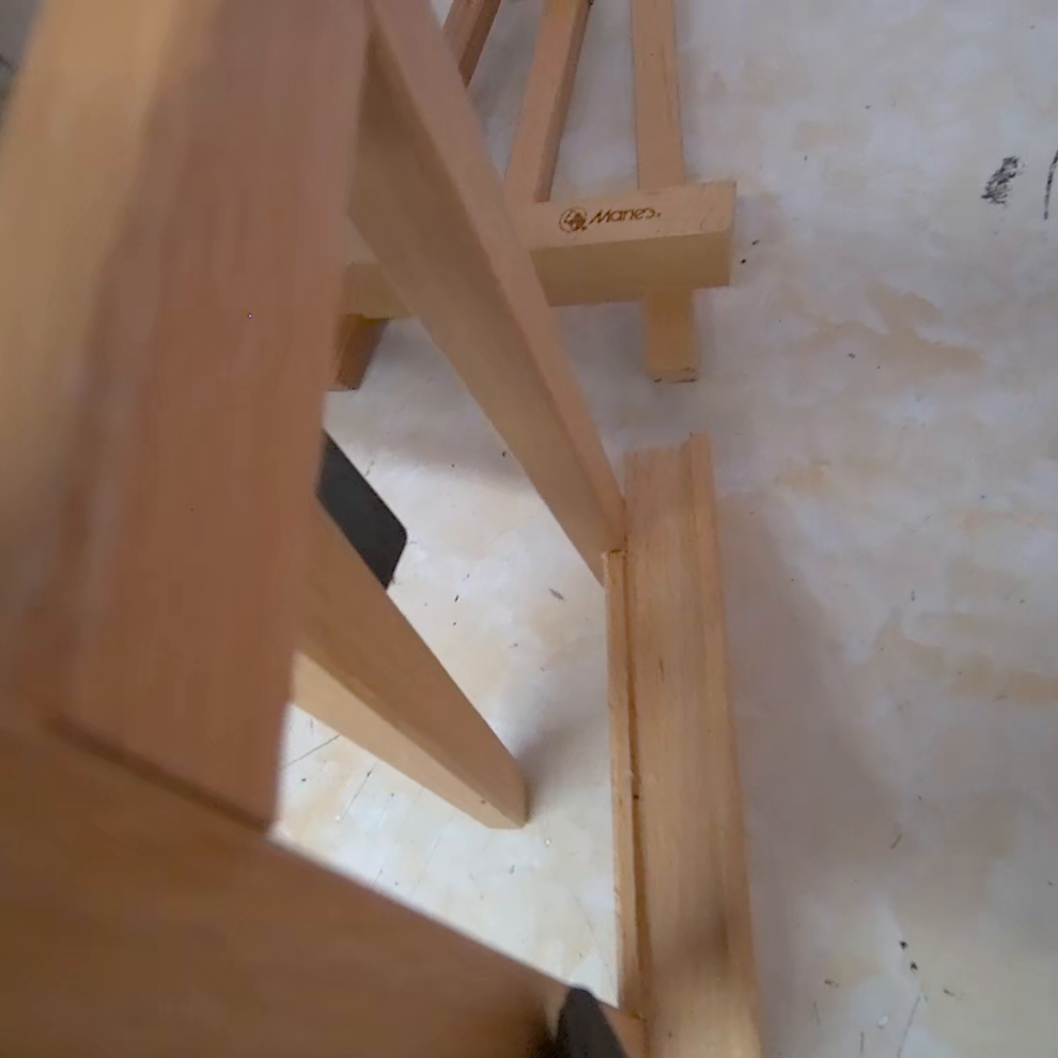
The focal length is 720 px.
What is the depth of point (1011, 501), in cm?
23.6
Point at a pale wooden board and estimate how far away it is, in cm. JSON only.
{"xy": [699, 999], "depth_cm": 17.6}
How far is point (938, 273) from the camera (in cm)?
26.9
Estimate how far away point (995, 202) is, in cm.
27.0
